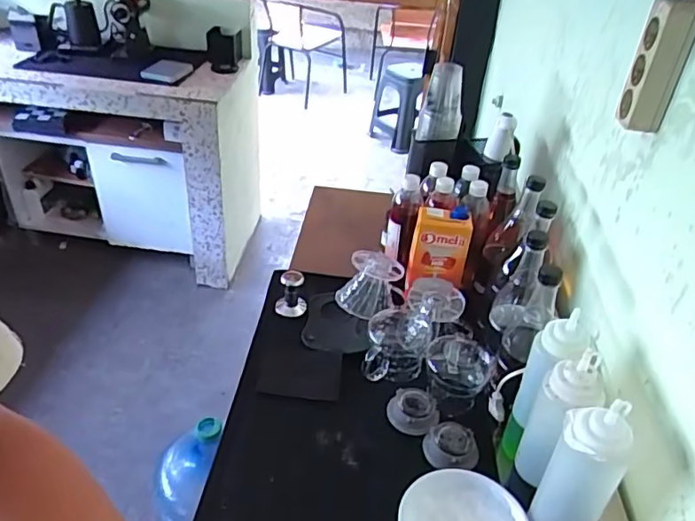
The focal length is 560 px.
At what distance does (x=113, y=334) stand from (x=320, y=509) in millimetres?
1609

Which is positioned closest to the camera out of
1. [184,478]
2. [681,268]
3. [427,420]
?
[681,268]

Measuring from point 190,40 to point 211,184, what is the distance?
26.66 inches

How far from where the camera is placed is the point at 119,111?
2.08m

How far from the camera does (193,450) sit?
1.27 meters

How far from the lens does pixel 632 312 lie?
0.74 m

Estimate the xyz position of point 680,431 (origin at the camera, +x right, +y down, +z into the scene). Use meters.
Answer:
(0.350, 0.179, 0.590)

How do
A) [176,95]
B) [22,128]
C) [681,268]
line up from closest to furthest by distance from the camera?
1. [681,268]
2. [176,95]
3. [22,128]

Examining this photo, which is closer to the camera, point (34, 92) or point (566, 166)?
point (566, 166)

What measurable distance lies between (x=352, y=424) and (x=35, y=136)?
209.1cm

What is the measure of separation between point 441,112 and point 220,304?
1.48 m

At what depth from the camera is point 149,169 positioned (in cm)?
226.8

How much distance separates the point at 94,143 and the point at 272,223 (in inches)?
36.38

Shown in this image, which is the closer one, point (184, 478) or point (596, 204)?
point (596, 204)

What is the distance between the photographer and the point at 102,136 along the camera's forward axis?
7.353ft

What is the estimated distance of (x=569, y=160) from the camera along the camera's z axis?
3.535 feet

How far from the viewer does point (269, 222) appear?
2.89 metres

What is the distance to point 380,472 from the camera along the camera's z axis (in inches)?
31.80

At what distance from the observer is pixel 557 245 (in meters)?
1.07

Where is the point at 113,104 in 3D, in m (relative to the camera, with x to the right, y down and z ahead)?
(-0.861, -0.574, 2.059)

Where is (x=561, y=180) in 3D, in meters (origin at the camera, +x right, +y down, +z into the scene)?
(0.413, -0.155, 1.083)

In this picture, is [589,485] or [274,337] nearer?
[589,485]

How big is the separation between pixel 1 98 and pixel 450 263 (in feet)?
6.41
